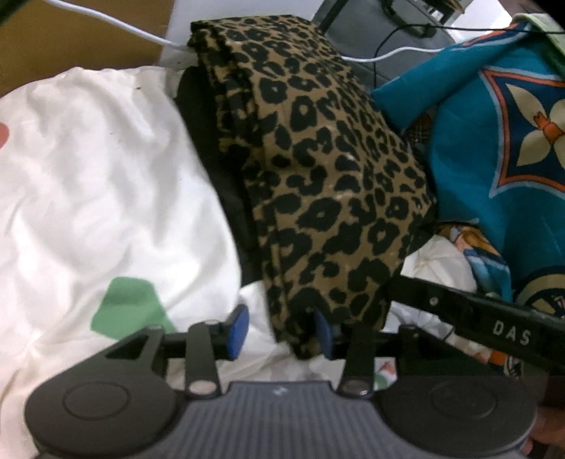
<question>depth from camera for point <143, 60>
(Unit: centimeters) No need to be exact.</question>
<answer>I'd estimate 23 centimeters.</answer>
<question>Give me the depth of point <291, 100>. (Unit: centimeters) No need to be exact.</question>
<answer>Somewhere near 16 centimeters.</answer>
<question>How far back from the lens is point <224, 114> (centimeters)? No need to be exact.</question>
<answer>Estimated at 16 centimeters.</answer>
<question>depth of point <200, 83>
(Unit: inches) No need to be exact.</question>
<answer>8 inches from the camera.</answer>
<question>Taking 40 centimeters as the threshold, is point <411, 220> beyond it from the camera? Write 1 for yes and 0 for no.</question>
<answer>0</answer>
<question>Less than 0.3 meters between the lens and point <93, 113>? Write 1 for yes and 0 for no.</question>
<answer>1</answer>
